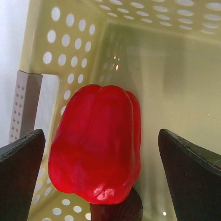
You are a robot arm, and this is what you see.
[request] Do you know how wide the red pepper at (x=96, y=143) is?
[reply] 7 cm
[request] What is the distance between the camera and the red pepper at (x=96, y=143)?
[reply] 14 cm
